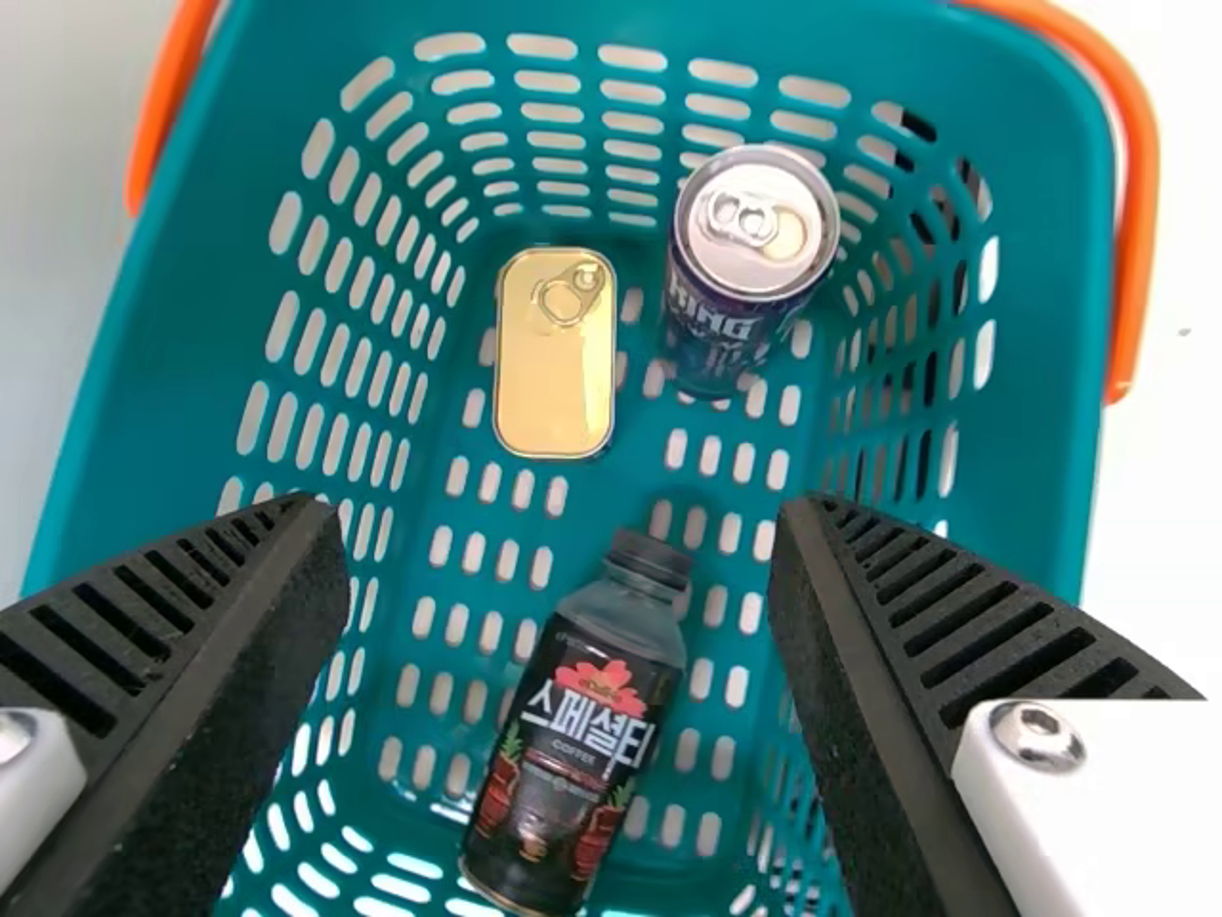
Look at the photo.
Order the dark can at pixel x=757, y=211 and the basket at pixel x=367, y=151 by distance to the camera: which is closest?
dark can
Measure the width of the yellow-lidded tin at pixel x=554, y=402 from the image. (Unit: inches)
2.1
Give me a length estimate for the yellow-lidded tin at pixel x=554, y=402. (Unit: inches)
3.9
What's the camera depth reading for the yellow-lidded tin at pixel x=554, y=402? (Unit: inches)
13.6
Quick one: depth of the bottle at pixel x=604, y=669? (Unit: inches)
12.2
